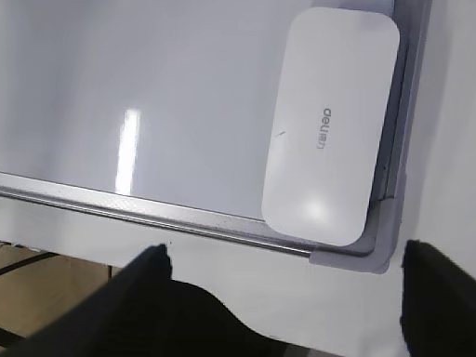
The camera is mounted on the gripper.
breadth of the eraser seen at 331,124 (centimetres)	6.1
